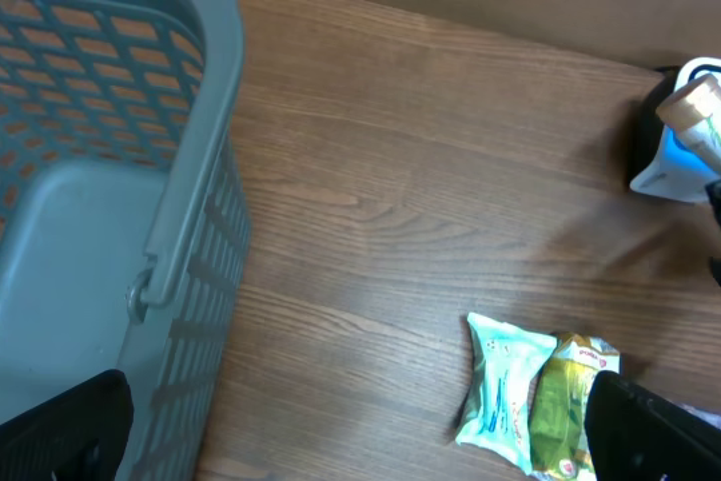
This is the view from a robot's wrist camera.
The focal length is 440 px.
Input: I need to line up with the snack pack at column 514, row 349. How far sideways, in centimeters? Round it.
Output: right by 16
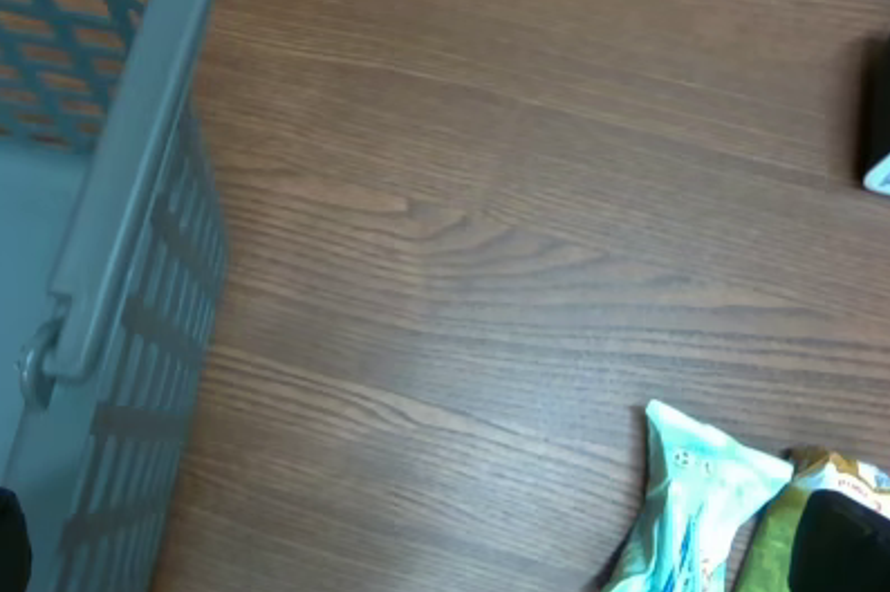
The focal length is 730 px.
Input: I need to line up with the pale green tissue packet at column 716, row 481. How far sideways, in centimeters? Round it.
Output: right by 18
